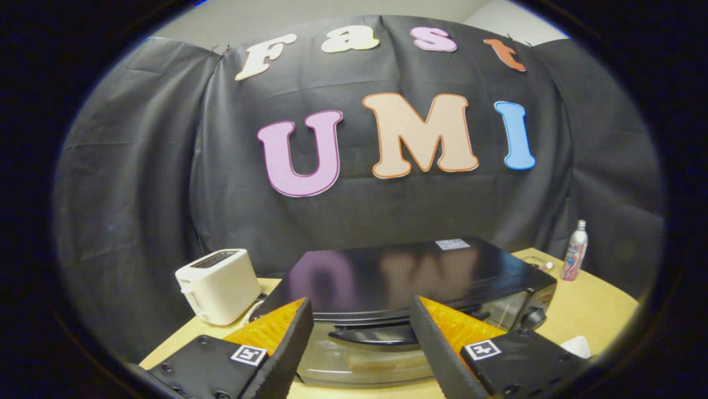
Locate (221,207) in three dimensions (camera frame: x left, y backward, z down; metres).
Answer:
(0.498, -0.674, 0.020)

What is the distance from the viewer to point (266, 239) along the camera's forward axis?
669 millimetres

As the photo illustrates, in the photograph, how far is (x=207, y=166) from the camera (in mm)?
670

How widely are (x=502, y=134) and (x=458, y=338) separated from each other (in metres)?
0.78

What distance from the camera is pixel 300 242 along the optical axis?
2.167ft

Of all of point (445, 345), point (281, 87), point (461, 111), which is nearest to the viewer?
point (445, 345)

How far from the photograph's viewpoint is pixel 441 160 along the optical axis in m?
0.60

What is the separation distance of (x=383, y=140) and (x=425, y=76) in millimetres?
338

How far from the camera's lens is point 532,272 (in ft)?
0.53

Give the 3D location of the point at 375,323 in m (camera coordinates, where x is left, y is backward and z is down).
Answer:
(-0.017, -0.144, 0.118)

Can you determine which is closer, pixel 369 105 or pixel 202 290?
pixel 202 290

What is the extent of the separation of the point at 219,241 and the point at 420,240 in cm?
74.9

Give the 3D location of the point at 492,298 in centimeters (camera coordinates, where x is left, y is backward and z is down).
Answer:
(-12.9, -14.1, 10.2)

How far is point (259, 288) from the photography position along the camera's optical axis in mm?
495

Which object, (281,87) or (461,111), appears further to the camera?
(281,87)

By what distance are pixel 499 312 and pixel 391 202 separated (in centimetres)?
49.6

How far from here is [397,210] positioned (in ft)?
2.04

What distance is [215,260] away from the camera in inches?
16.86

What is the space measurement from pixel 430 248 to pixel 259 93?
32.19 inches

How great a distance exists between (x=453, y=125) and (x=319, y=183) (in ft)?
1.57

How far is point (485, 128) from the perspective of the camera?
1.897 feet

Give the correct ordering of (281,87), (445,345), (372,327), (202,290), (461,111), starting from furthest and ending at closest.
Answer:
(281,87) → (461,111) → (202,290) → (372,327) → (445,345)
